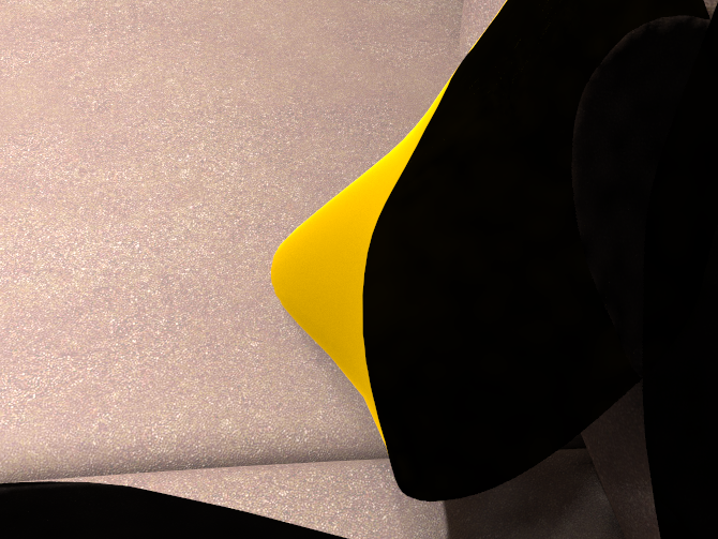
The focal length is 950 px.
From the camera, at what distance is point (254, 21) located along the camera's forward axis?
136 cm

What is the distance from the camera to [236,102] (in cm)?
123

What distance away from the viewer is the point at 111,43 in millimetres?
1272

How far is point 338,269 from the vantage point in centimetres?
92

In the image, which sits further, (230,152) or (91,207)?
(230,152)

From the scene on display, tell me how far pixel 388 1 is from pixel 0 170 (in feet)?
2.22

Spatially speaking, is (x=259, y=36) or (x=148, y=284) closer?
(x=148, y=284)

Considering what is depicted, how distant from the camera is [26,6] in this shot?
1.32 m

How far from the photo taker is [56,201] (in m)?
1.07

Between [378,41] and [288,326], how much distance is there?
1.84ft

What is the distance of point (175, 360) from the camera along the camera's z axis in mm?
970

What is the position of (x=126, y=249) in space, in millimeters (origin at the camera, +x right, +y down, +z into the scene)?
(-252, -22, 1045)

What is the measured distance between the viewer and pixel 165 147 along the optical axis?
3.77 ft

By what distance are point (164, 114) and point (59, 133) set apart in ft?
0.42

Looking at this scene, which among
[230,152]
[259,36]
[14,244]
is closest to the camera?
[14,244]

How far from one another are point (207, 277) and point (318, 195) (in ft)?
0.61

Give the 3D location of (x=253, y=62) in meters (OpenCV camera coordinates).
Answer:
(-0.14, -0.28, 1.29)

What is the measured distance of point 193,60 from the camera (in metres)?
1.27

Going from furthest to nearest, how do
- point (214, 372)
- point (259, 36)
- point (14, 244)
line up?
point (259, 36) > point (14, 244) > point (214, 372)

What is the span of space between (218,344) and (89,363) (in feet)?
0.42

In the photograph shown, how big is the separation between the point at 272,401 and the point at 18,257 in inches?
12.4

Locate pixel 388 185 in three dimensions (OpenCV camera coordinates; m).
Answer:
(0.03, -0.08, 0.88)

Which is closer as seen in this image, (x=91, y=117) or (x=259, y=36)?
(x=91, y=117)
